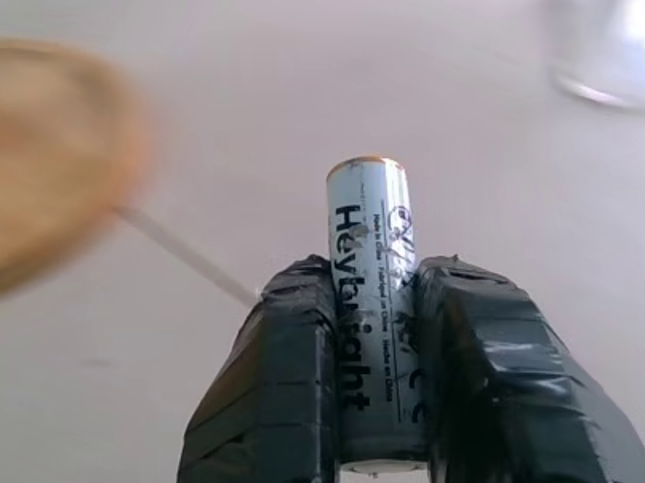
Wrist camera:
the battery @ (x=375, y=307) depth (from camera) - 0.09 meters
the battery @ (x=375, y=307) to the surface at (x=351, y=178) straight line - 0.02 meters
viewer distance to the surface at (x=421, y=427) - 0.08 meters
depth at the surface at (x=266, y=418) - 0.06 meters
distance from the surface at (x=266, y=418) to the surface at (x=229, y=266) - 0.14 meters
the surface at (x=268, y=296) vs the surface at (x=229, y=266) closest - the surface at (x=268, y=296)
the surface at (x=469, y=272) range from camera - 0.09 meters
